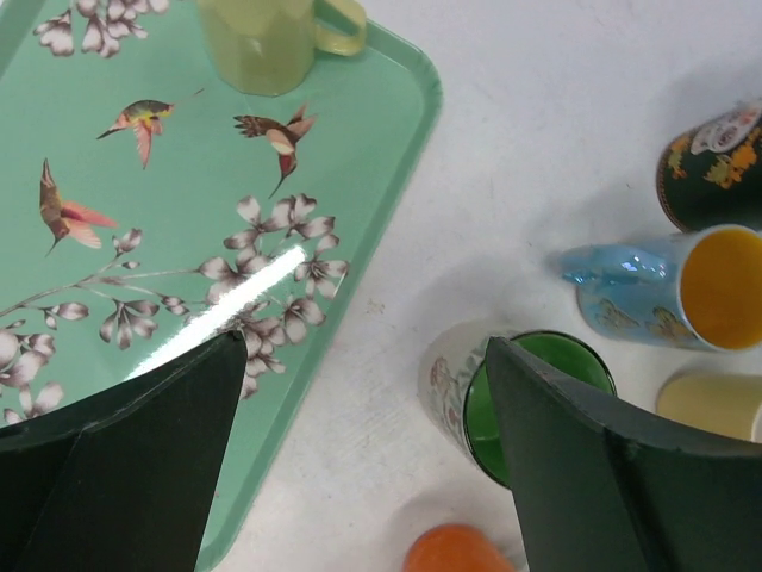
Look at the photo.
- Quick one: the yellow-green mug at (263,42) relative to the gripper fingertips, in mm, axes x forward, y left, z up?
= (142, 67, 173)
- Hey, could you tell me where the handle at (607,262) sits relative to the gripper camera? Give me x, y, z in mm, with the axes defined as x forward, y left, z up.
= (311, -153, 19)
